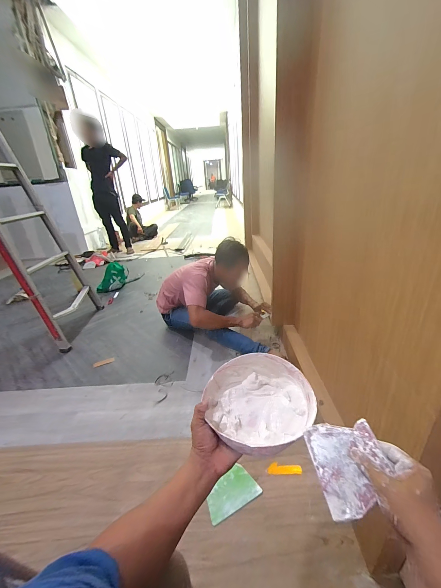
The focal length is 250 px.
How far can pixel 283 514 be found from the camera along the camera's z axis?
28.20 inches

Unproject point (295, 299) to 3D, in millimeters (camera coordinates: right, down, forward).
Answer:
(386, 29, 1268)

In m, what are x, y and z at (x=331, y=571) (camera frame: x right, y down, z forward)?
(0.270, 0.675, 0.602)

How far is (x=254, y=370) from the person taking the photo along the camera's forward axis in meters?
0.60

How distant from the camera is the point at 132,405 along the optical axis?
1116 mm

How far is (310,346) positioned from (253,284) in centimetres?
106.6

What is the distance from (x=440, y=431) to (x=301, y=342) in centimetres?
83.5

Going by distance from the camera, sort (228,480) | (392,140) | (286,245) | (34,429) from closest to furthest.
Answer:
(392,140), (228,480), (286,245), (34,429)

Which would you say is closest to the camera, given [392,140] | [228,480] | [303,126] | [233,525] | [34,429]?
[392,140]

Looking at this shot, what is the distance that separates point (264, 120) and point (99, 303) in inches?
76.59

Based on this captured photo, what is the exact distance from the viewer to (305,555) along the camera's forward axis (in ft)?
2.08

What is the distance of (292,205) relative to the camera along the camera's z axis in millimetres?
1097

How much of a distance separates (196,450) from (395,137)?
72.8 centimetres

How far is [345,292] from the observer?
0.74 meters

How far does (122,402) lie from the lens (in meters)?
1.14

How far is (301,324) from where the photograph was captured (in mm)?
1237

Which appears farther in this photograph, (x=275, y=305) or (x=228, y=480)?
(x=275, y=305)

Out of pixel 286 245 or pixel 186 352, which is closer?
pixel 286 245

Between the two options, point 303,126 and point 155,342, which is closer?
point 303,126

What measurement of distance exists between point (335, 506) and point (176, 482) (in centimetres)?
24.6

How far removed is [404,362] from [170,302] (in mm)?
1271

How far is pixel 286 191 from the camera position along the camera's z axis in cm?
109.1

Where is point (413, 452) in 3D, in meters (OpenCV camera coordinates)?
(0.333, 0.273, 0.427)
